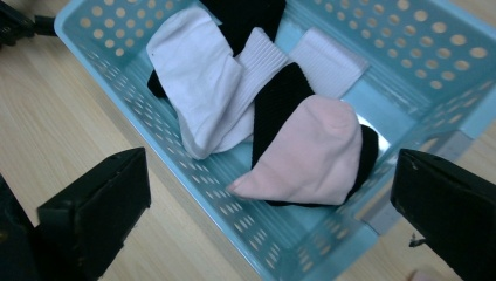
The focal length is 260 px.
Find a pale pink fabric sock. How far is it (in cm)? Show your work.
Location: (305, 169)
Opposite edges: (280, 201), (355, 114)
Apparent size = √((355 - 280)² + (201 - 114)²) = 115 px
Real size ≈ 9.5 cm
Depth = focal length × real size / apparent size = 260 × 9.5 / 115 = 21.5 cm
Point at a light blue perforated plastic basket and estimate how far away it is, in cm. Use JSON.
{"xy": [422, 96], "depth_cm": 23.2}
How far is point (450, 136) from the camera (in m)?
0.151
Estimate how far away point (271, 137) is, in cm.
22.3
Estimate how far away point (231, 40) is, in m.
0.254
